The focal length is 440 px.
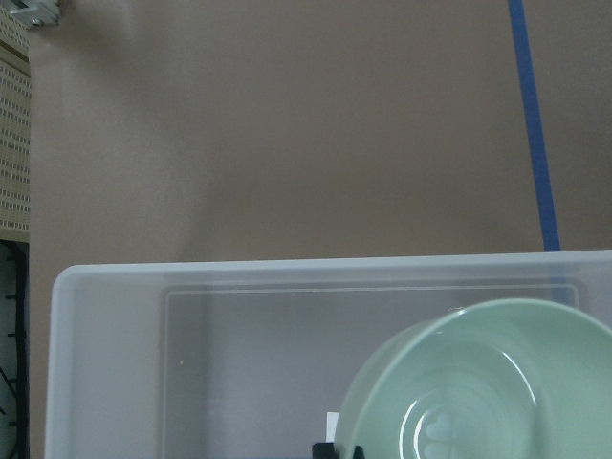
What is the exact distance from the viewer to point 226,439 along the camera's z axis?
32.1 cm

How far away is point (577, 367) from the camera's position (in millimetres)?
186

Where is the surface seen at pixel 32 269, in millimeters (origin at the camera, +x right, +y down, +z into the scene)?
(-226, 30, 365)

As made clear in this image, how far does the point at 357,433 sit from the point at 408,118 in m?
0.23

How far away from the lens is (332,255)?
1.073 ft

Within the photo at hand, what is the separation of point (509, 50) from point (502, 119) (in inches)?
2.07

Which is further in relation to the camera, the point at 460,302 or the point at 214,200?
the point at 214,200

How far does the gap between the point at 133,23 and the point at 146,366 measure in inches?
11.16

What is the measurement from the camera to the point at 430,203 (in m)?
0.32

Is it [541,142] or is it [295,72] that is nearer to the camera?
[541,142]

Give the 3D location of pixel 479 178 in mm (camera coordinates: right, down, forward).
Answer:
(122, -38, 315)

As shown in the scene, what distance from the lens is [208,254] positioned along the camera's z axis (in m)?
0.34

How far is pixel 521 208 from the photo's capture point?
1.012 ft

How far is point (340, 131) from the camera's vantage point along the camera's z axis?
0.34 m

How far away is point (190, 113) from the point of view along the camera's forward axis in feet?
1.18

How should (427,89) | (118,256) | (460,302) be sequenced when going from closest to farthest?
1. (460,302)
2. (427,89)
3. (118,256)

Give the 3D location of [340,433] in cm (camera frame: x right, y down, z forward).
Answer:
(1.3, 7.9, 17.4)

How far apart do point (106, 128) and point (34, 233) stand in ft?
0.35

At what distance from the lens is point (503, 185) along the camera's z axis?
31.2 centimetres

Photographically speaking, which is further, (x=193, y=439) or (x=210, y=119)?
(x=210, y=119)

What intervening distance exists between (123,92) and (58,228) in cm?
12.5

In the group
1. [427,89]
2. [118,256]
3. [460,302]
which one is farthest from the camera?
[118,256]

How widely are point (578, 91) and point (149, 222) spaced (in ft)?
1.09
